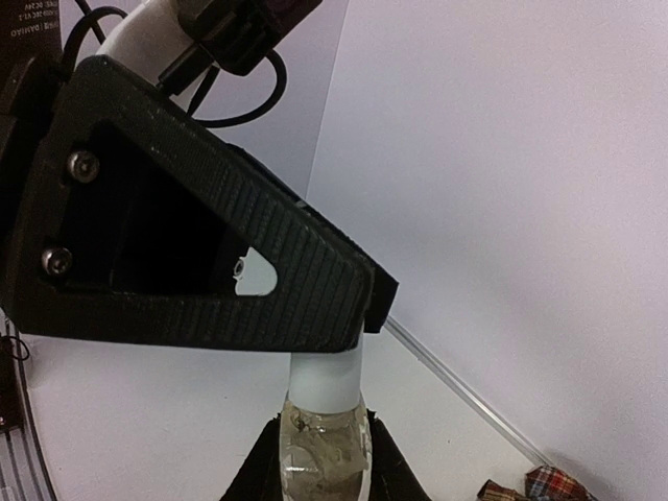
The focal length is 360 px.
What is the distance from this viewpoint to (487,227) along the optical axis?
585mm

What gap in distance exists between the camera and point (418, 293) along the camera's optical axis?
2.431 feet

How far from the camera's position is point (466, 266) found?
2.089 feet

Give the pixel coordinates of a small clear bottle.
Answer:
(325,459)

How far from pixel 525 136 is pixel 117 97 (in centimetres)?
58.2

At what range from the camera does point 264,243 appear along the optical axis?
63 mm

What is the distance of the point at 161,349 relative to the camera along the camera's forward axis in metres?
0.597

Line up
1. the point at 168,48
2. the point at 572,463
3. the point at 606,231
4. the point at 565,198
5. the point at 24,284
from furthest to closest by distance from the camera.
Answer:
the point at 572,463 > the point at 565,198 > the point at 606,231 > the point at 168,48 > the point at 24,284

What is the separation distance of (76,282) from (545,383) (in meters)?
0.706

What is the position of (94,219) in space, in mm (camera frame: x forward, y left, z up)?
(70, 53, 7)

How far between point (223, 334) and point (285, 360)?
616mm

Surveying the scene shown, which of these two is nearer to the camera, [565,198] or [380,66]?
[565,198]

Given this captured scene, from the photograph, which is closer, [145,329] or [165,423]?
[145,329]

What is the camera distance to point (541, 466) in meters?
0.493

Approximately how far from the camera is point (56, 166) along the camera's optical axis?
62mm

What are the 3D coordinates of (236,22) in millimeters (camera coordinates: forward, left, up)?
(95, 28, 72)

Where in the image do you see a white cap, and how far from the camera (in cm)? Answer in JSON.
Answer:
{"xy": [326, 381], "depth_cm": 7.5}

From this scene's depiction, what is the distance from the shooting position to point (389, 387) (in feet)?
2.103

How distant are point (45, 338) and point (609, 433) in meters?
1.063
